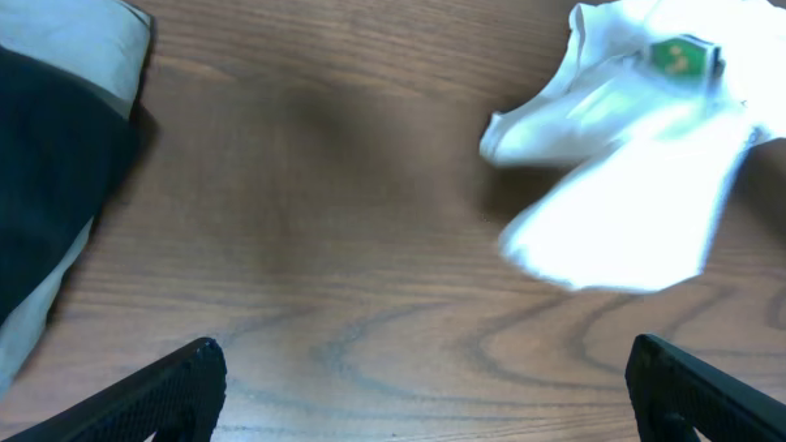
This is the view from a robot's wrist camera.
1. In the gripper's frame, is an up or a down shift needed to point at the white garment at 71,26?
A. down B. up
B
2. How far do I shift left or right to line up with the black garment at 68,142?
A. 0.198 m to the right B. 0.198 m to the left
B
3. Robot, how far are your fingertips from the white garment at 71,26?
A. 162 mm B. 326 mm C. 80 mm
B
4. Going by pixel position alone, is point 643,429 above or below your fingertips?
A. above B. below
B
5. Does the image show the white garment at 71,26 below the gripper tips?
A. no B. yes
A
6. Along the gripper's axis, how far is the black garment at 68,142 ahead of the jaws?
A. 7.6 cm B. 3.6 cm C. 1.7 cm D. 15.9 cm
D
